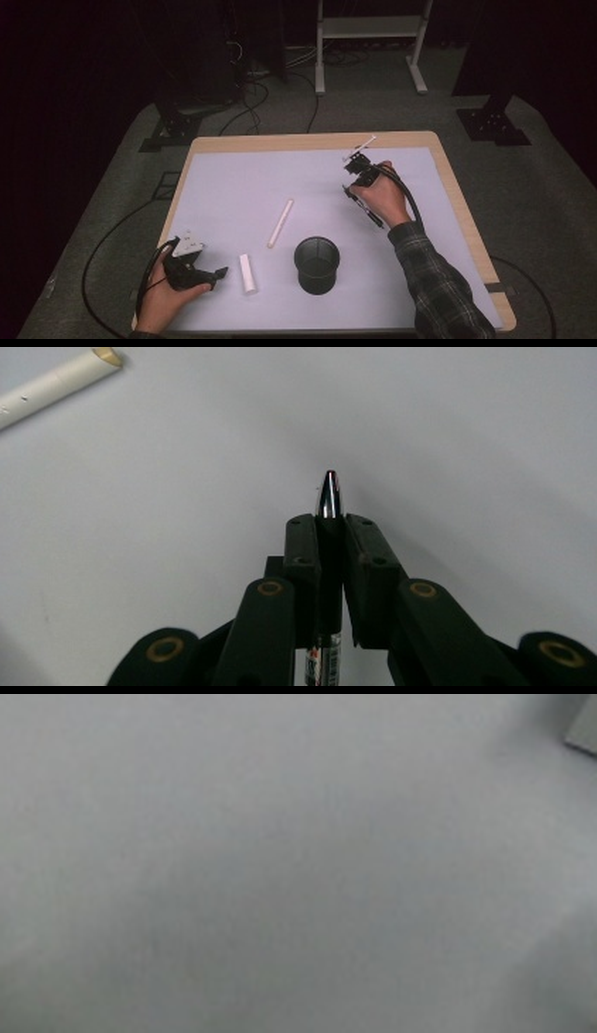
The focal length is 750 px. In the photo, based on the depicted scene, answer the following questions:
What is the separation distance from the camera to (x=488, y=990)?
10.7cm

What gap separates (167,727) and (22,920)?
1.55 inches

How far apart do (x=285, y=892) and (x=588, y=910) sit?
0.044 m

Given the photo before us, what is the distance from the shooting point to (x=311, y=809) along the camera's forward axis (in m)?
0.117

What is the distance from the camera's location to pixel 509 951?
0.360ft

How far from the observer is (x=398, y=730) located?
0.411 ft

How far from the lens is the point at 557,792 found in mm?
122

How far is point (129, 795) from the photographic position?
11.6 cm

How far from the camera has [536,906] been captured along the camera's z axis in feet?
0.372

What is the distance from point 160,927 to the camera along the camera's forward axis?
10.7 centimetres

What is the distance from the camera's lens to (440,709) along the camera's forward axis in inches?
5.04

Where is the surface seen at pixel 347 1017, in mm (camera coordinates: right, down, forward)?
(6, 21, 104)

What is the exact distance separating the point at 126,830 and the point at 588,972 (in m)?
0.070

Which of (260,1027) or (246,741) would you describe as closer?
(260,1027)

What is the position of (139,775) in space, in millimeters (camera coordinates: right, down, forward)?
(-25, -14, 117)

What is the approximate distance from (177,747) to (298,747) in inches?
0.77

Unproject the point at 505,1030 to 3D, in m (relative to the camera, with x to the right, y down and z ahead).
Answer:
(0.028, 0.023, 0.105)

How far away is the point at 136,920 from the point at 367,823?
38mm

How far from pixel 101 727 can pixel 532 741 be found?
7.0 cm
